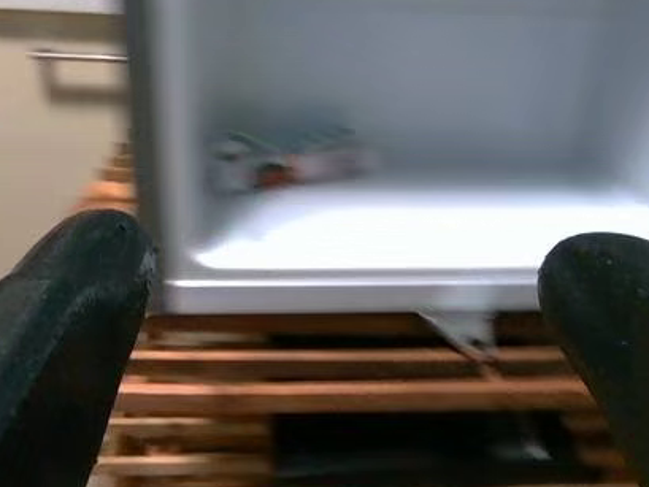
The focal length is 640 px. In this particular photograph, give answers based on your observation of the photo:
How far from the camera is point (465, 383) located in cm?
38.5

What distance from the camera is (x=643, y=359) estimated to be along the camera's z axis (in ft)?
0.262

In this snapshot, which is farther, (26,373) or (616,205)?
(616,205)

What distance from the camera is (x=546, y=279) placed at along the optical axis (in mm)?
102

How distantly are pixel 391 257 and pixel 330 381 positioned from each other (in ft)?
0.300

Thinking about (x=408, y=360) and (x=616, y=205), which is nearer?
(x=408, y=360)

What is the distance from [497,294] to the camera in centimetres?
41.4

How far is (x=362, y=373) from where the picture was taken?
38.5 cm

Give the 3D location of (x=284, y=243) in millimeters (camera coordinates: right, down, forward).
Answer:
(-27, 0, 425)

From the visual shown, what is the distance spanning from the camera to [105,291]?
7.9cm

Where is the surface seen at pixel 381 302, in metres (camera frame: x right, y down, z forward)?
(0.036, 0.037, 0.410)

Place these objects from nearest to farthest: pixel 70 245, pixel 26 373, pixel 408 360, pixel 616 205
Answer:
pixel 26 373, pixel 70 245, pixel 408 360, pixel 616 205

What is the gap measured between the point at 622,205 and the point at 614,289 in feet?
1.479

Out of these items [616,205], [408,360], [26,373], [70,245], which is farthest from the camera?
[616,205]

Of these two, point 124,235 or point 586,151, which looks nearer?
point 124,235

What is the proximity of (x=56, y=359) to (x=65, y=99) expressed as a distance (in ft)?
2.506

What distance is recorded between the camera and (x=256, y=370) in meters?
0.374

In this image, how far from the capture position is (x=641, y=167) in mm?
487

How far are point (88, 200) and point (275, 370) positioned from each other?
10.43 inches

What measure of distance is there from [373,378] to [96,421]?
1.041ft

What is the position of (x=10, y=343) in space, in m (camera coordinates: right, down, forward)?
(-0.031, 0.010, 0.062)

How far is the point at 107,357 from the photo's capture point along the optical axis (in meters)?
0.081

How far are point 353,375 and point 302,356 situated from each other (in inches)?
1.30
